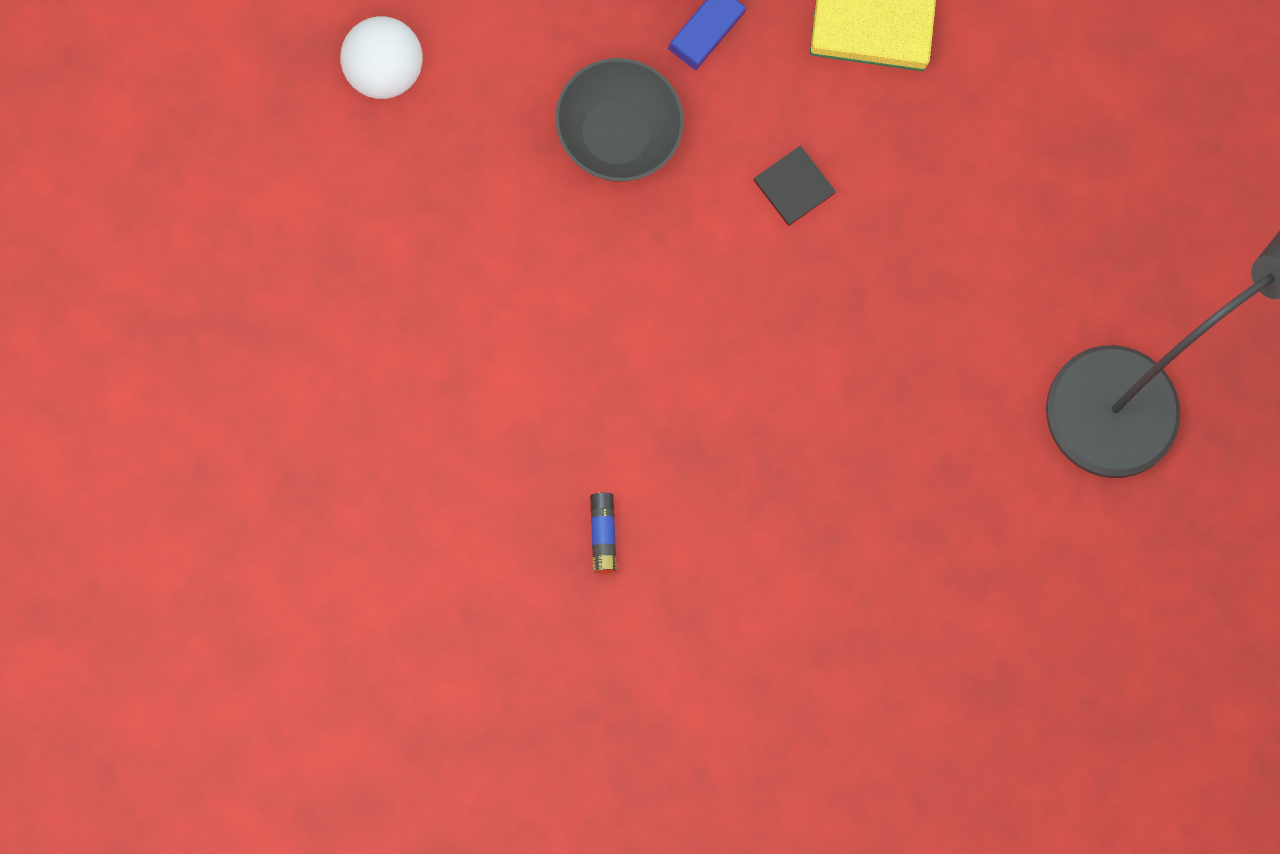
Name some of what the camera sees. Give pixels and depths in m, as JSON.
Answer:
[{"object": "block", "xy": [706, 30], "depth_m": 3.311}, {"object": "tile", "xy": [794, 185], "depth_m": 3.299}]

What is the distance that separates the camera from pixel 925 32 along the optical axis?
10.907 ft

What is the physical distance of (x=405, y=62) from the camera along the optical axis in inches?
127.14

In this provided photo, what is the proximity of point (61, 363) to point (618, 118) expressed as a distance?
0.555m

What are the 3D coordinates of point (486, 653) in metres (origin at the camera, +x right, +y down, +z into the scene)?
(-0.136, 0.201, 3.181)

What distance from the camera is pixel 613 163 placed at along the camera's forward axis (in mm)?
3289

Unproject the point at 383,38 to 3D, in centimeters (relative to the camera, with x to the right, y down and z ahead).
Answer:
(-23.1, -34.9, 322.3)

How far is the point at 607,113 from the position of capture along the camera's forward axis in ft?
10.828

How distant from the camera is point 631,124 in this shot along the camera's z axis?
330.0cm

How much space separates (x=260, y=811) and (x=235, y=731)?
74mm

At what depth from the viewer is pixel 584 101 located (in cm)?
329.3

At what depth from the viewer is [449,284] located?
3254 mm

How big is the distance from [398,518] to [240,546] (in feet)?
0.467

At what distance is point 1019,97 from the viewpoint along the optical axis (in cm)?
334.6

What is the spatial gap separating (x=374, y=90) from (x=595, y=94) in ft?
0.680
